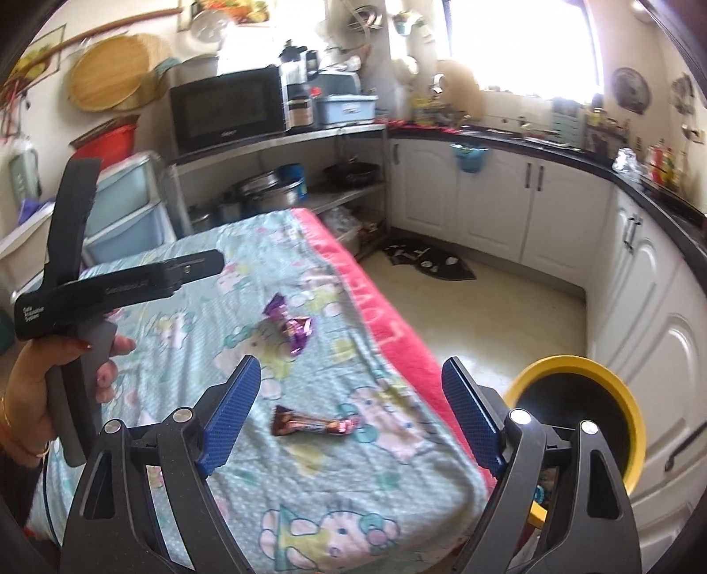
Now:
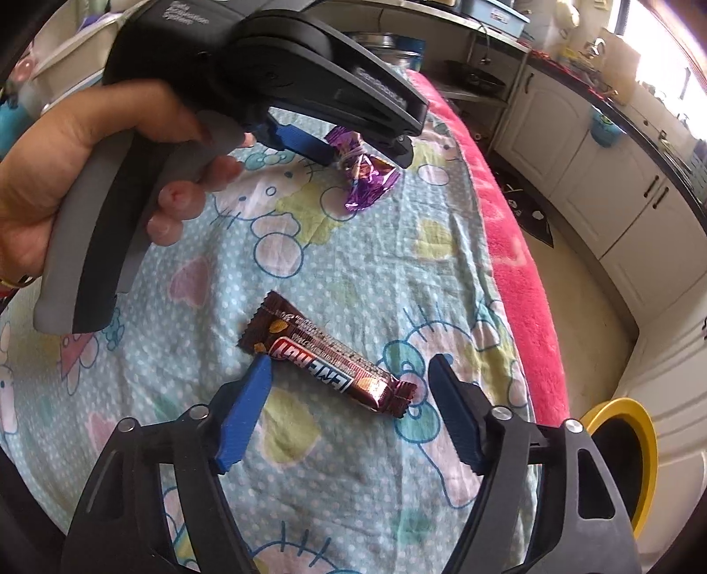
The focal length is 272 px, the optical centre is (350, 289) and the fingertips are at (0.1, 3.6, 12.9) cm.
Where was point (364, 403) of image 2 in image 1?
[336, 433]
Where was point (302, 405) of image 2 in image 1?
[311, 446]
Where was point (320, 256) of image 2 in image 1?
[290, 382]
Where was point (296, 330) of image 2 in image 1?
[294, 416]
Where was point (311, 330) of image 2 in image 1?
[301, 414]
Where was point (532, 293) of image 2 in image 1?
[410, 348]
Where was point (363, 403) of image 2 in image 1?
[335, 433]
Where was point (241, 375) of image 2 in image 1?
[278, 445]
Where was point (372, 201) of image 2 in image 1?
[305, 343]
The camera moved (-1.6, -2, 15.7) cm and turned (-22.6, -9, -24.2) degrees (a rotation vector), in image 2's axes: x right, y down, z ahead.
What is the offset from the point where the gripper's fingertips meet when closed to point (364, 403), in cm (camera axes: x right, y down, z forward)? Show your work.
Match in image 1: (336, 433)
Lens distortion: too large to triangulate
Estimated depth: about 11.1 cm
Right of the camera: about 0.6 cm
Down from the camera: about 5.0 cm
From the fingertips = (right, down, depth) - fingertips = (0.6, 5.0, 11.1) - (0.1, 3.6, 12.9) = (0.5, 1.4, -1.8) cm
Would the fingertips close on that exact spot? yes
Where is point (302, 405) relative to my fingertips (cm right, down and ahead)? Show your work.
Match in image 1: (311, 446)
Lens distortion: too large to triangulate
Estimated depth: about 11.4 cm
Right of the camera: about -2.2 cm
Down from the camera: about 5.3 cm
From the fingertips = (right, down, depth) - fingertips = (-2.2, 5.3, 11.4) - (0.1, 3.6, 12.9) = (-2.3, 1.7, -1.5) cm
Would the fingertips close on that exact spot? maybe
